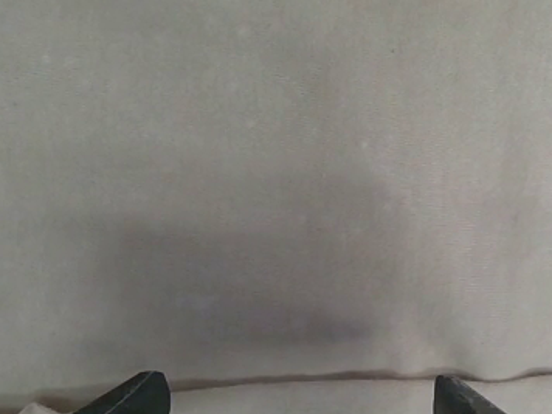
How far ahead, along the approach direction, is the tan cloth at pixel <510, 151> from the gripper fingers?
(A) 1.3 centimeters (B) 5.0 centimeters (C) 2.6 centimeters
(B)
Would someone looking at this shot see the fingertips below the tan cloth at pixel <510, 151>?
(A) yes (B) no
(A)
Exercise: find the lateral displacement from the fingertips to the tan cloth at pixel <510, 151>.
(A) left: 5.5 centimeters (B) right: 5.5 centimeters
(B)
